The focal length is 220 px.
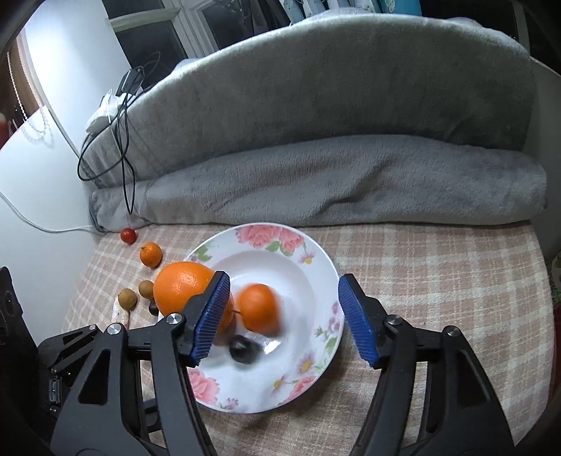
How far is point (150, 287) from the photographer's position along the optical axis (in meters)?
0.237

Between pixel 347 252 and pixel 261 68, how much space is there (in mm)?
199

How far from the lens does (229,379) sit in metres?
0.140

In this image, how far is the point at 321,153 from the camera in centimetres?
20.6

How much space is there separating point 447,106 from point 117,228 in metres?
0.594

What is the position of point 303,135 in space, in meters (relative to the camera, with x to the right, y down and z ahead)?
(0.024, -0.093, 0.221)

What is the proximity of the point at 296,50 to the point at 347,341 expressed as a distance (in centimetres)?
25.4

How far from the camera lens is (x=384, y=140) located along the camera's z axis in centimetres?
18.1

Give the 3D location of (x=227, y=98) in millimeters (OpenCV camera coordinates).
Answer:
(-59, -133, 202)

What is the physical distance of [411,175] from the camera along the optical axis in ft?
0.567

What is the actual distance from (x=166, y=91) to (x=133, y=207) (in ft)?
0.780

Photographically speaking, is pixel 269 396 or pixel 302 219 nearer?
pixel 269 396

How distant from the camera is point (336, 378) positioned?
133 mm

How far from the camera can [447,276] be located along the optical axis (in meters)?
0.151

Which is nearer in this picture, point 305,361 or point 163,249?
point 305,361

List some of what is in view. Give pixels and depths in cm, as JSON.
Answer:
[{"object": "grey rolled blanket", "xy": [316, 182], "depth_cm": 21.9}, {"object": "small mandarin", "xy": [259, 309], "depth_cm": 15.4}, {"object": "floral white plate", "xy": [316, 260], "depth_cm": 17.7}, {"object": "dark plum", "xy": [243, 348], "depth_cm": 15.0}]

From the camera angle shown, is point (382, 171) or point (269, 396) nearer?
point (269, 396)

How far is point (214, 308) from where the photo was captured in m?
0.089
